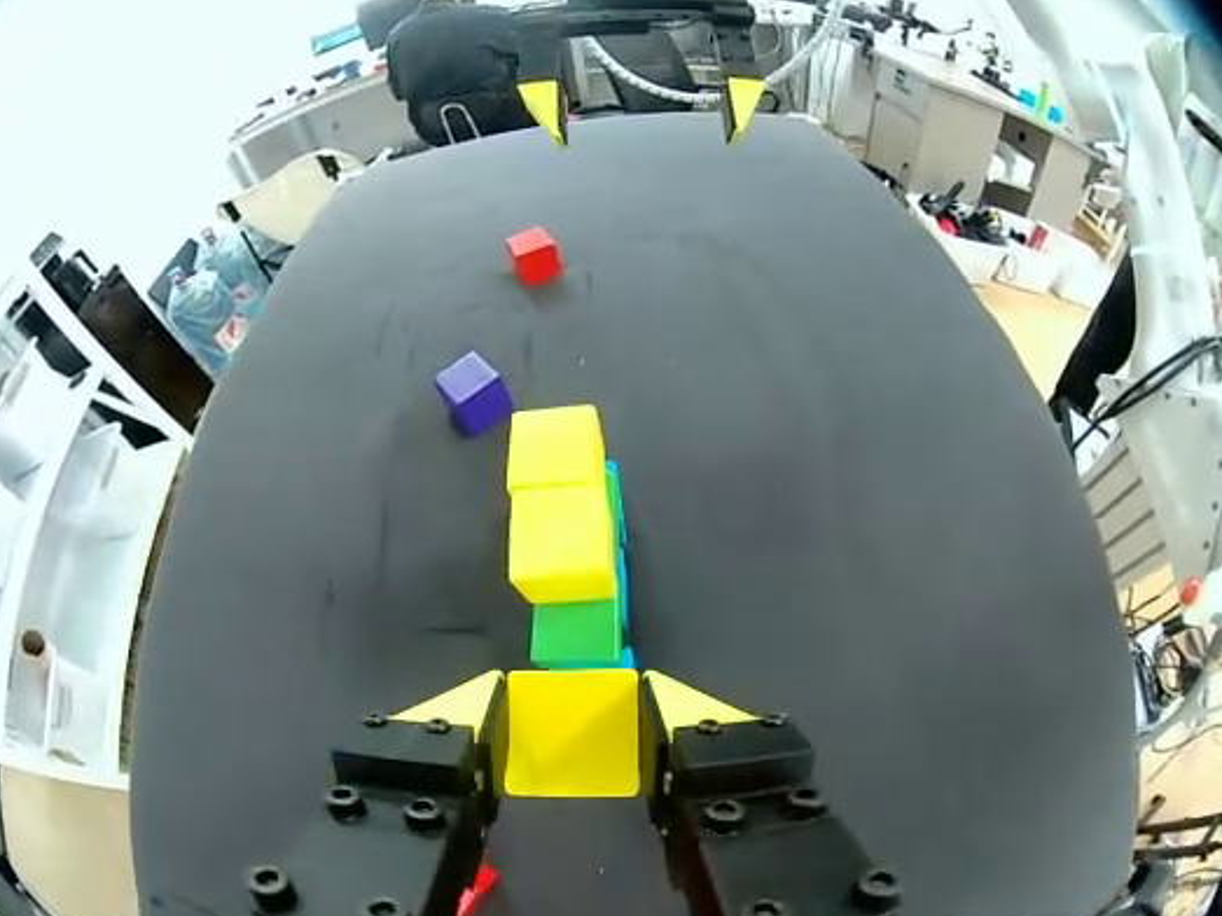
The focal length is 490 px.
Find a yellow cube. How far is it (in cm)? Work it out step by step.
Location: (561, 538)
Edge pixels: (555, 488), (564, 602)
Size in pixels = sqrt((564 - 555)**2 + (602 - 488)**2) = 114 px
Physical size ~ 3.6 cm
Depth = focal length * physical size / size in pixels = 490 * 3.6 / 114 = 15.5 cm
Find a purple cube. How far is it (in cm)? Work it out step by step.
Location: (473, 389)
Edge pixels: (455, 363), (492, 425)
Size in pixels = sqrt((492 - 455)**2 + (425 - 363)**2) = 72 px
Physical size ~ 4.2 cm
Depth = focal length * physical size / size in pixels = 490 * 4.2 / 72 = 28.6 cm
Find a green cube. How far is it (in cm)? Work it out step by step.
Location: (578, 634)
Edge pixels: (533, 633), (620, 633)
Size in pixels = 620 - 533 = 87 px
Physical size ~ 2.9 cm
Depth = focal length * physical size / size in pixels = 490 * 2.9 / 87 = 16.3 cm
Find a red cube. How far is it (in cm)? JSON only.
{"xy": [536, 253], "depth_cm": 32.5}
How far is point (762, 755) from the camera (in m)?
0.065
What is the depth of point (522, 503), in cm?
15.5
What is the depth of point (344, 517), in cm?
27.1
